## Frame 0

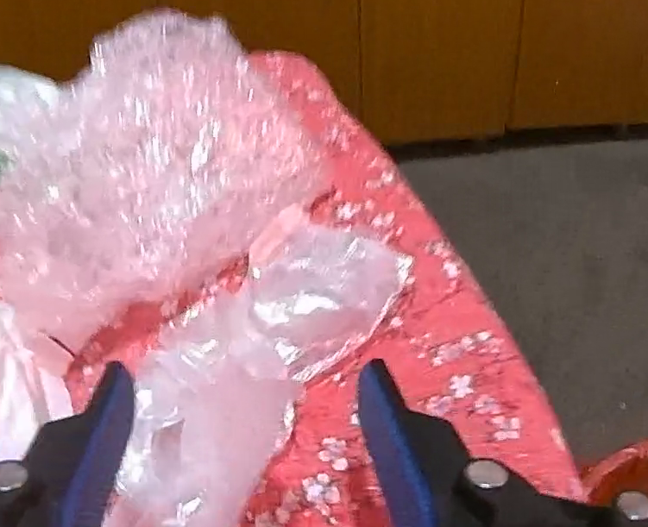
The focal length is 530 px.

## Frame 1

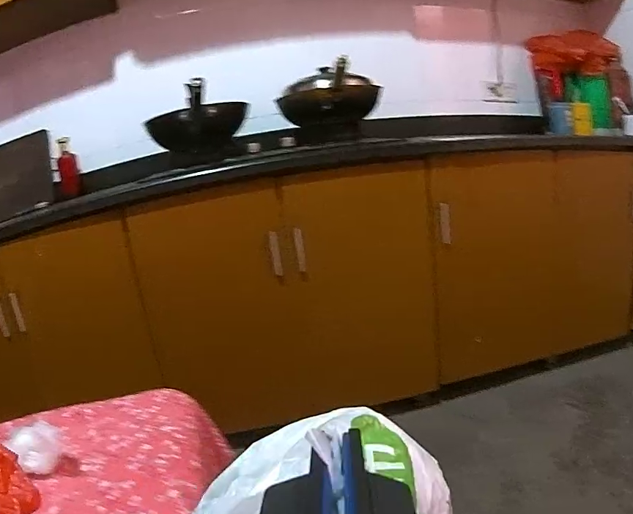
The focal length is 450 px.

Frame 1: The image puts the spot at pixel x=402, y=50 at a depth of 63.3 in.
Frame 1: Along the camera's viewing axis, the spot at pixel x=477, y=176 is 45.3 in out.
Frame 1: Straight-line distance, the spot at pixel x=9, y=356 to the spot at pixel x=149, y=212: 22.8 in.
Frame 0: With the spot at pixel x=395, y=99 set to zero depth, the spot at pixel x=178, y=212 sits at -35.3 in.
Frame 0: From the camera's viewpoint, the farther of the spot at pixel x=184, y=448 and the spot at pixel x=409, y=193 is the spot at pixel x=409, y=193.
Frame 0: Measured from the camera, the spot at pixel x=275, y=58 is 17.5 in away.
